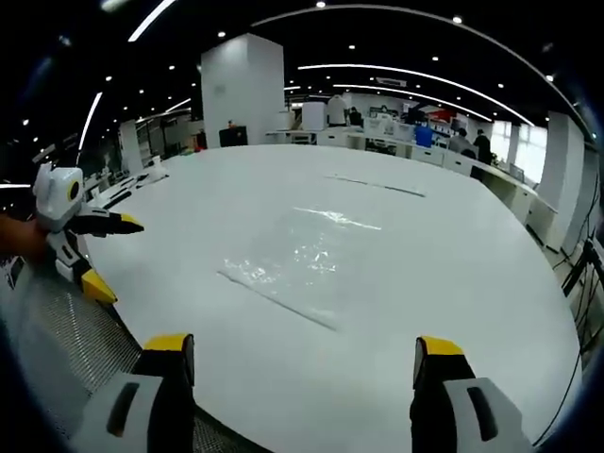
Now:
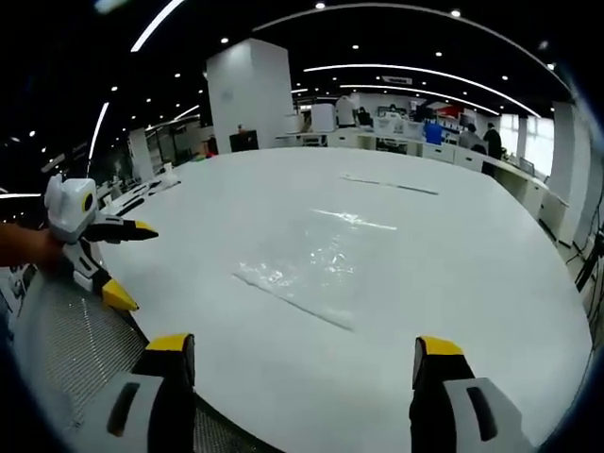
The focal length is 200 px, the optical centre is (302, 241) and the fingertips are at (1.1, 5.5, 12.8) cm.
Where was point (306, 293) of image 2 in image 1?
[290, 291]
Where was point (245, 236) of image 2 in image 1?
[230, 232]
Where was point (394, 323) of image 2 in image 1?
[379, 323]
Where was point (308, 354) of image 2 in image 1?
[292, 353]
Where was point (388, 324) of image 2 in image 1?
[373, 324]
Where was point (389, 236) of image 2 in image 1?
[376, 236]
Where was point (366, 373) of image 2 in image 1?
[354, 374]
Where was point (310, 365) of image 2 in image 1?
[295, 364]
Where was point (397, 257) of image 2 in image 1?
[383, 257]
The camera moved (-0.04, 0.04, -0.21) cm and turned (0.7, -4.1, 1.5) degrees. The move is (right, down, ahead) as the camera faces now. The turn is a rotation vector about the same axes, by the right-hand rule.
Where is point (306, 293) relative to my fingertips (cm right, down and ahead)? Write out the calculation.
In image 1: (290, 291)
Lens distortion: small
Corrected for the turn = (290, 291) rotated by (-0.7, 4.1, -1.5) degrees = (306, 294)
Shift in y = 294 - 293 = 1 px, too small to triangulate
Depth by eye ≈ 22.3 cm
Right of the camera = (x - centre x) · depth / focal length = (306 - 302) · 22.3 / 200 = 0.4 cm
Down from the camera = (y - centre y) · depth / focal length = (293 - 241) · 22.3 / 200 = 5.8 cm
Offset = (right, down, depth) - fingertips = (0.4, 5.8, 22.3) - (1.1, 5.5, 12.8) = (-0.7, 0.3, 9.5) cm
Between the fingers? no
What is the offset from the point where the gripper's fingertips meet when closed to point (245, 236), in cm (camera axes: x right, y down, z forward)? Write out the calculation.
In image 1: (230, 232)
Lens distortion: small
Corrected for the turn = (230, 232) rotated by (-0.7, 4.1, -1.5) degrees = (246, 236)
Shift in x = 246 - 245 = 1 px, too small to triangulate
Depth by eye ≈ 33.3 cm
Right of the camera ≈ -9.7 cm
Down from the camera ≈ -0.8 cm
Offset = (right, down, depth) - fingertips = (-9.7, -0.8, 33.3) - (1.1, 5.5, 12.8) = (-10.8, -6.3, 20.5) cm
Between the fingers? no
